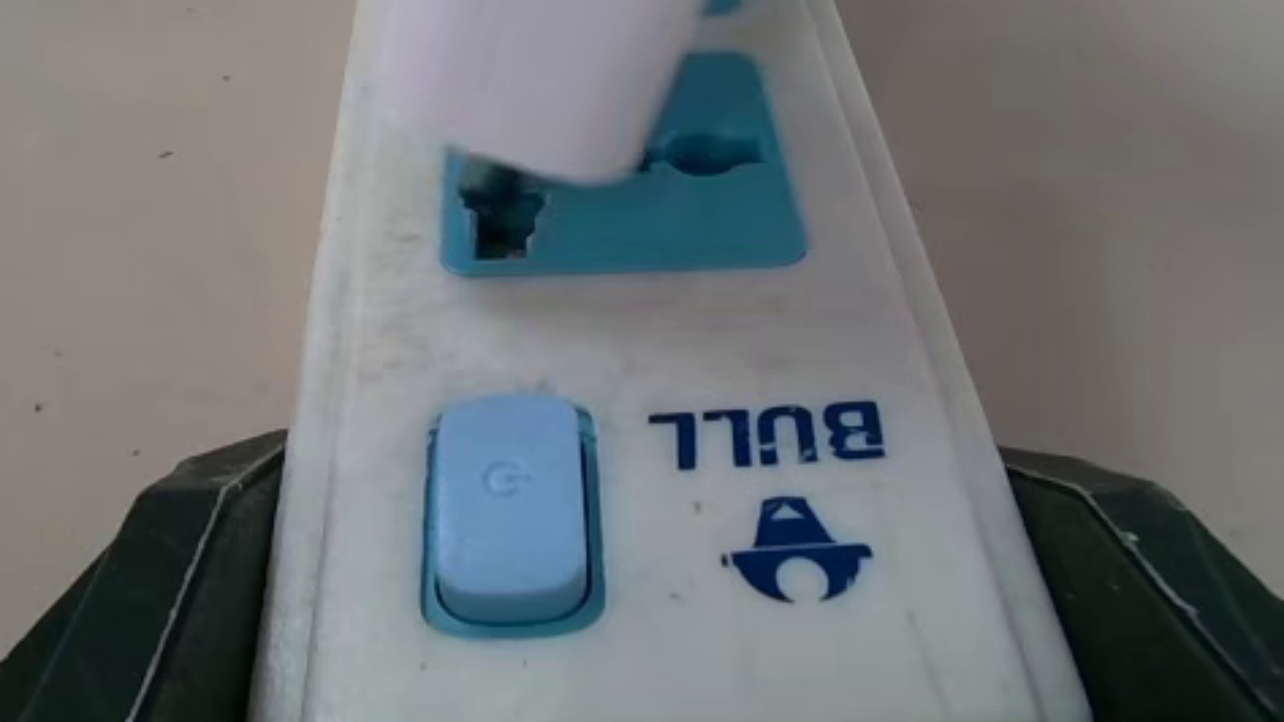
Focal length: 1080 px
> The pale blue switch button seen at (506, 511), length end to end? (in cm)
1.8
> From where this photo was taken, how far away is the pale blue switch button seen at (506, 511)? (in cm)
7.5
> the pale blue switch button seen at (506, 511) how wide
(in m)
0.012
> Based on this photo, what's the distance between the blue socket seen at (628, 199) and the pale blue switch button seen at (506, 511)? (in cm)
3.5
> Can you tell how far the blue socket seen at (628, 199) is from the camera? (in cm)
9.7
